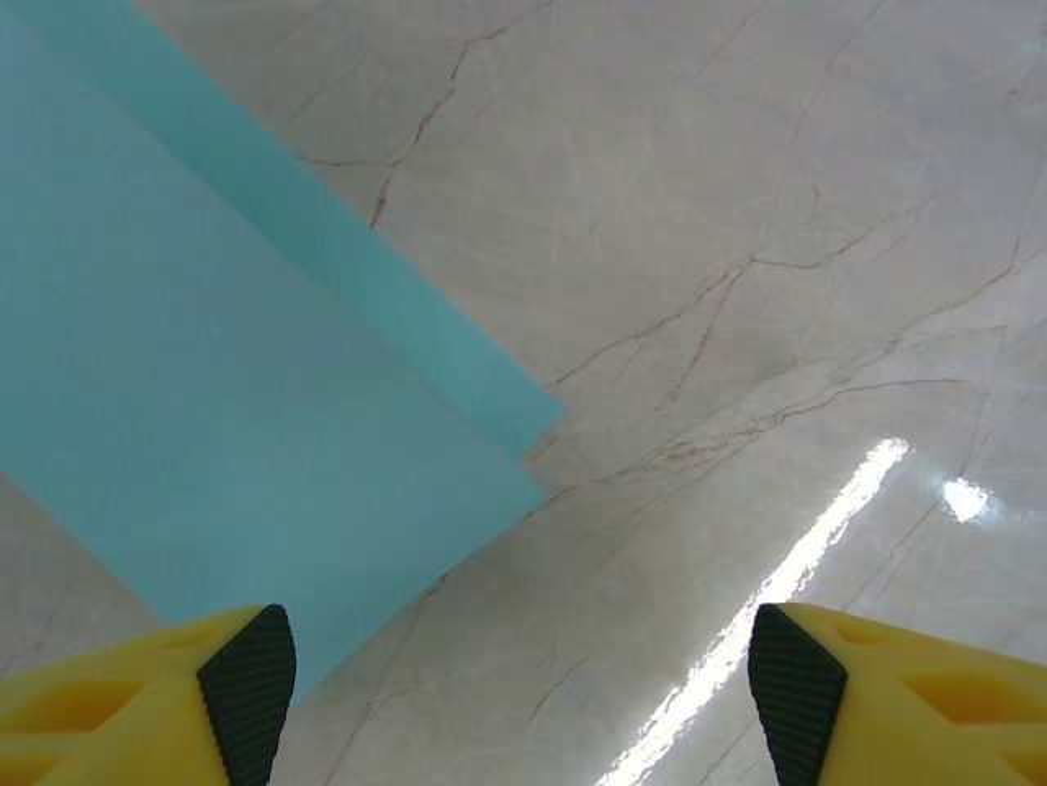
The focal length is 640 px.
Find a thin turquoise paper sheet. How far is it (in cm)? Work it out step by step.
Location: (226, 438)
Opposite edges: (42, 504), (275, 249)
Span in the image = sqrt((275 - 42)**2 + (504 - 249)**2) = 345 px
True span ~ 7.8 cm
Depth = focal length * true span / span in the image = 640 * 7.8 / 345 = 14.5 cm
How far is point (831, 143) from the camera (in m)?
0.155
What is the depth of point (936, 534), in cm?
14.6
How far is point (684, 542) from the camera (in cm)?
14.6
